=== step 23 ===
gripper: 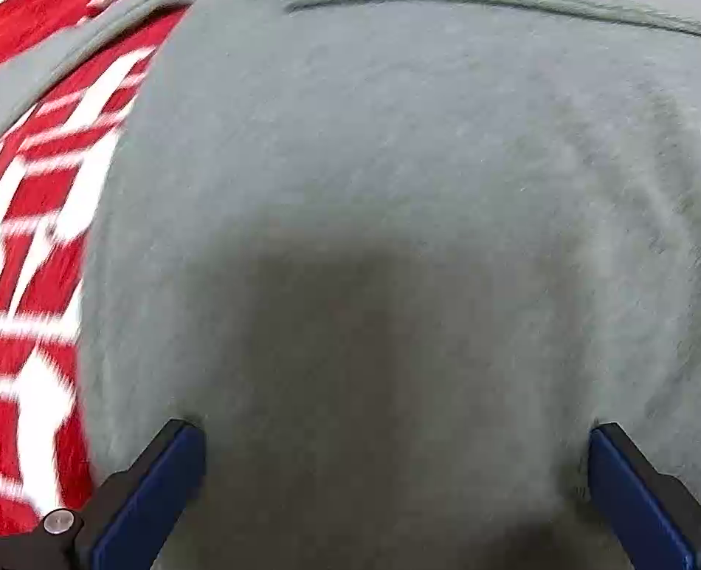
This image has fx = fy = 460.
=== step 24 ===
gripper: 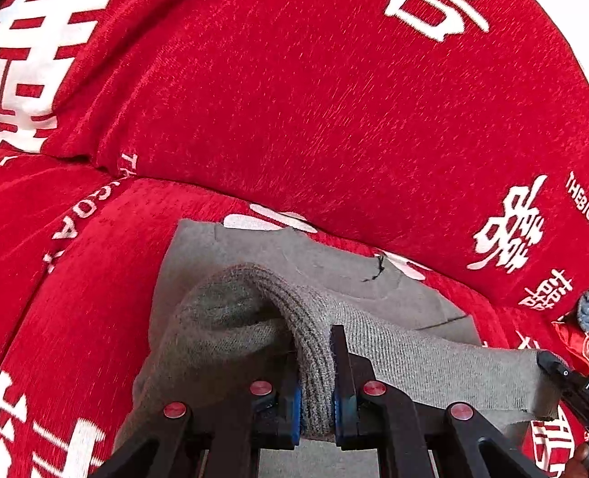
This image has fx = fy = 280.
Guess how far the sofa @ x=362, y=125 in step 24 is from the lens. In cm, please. 28.3 centimeters
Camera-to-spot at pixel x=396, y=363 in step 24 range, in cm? 13.8 centimeters
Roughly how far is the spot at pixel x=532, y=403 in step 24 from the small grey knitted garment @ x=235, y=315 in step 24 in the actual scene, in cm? 27.9 centimeters
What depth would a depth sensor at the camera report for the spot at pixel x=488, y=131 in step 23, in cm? 13.3 centimeters
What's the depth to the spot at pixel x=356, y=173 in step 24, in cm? 31.3 centimeters
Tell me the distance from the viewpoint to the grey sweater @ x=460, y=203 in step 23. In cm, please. 12.1 centimeters
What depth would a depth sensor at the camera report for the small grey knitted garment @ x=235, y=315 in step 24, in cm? 12.2 centimeters
